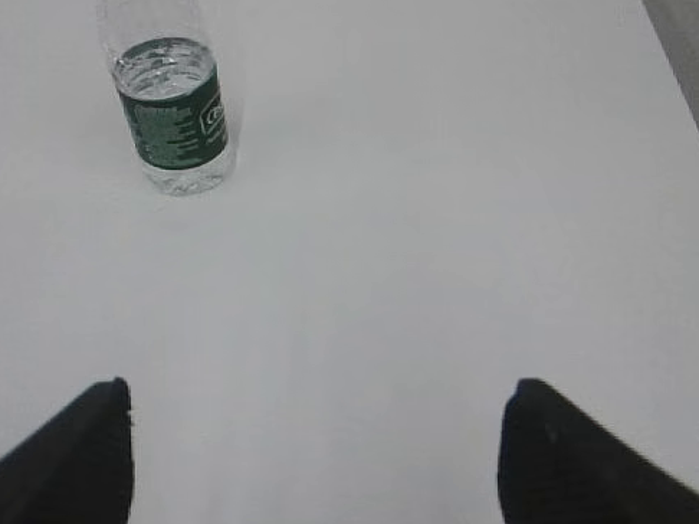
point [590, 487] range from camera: 9 centimeters
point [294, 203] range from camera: 45 centimeters
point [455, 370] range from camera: 38 centimeters
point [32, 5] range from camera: 58 centimeters
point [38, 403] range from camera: 36 centimeters
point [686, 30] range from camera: 76 centimeters
